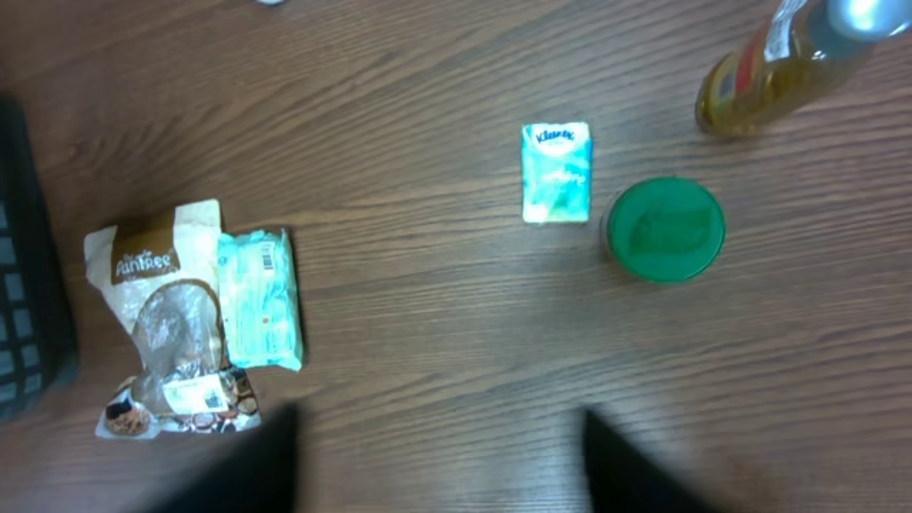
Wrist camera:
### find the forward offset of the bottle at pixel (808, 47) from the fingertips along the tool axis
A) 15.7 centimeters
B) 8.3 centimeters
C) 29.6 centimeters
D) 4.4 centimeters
A

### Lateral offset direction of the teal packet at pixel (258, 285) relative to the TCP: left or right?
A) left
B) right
A

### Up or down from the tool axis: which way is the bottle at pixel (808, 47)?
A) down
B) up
B

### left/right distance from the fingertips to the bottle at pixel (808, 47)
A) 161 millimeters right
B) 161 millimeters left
A

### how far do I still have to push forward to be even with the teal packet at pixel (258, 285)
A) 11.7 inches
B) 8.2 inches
A

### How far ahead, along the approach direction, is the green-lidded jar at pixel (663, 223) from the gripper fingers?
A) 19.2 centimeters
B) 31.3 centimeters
A

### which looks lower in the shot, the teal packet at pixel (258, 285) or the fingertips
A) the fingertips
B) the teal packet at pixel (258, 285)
A

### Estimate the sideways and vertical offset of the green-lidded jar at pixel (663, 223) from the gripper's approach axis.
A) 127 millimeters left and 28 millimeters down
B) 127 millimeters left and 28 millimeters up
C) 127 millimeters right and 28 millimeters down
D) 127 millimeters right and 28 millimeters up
C

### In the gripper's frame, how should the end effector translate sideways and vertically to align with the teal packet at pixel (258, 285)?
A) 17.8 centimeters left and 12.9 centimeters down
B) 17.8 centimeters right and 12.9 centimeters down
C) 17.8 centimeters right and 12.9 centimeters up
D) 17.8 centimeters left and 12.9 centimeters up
A

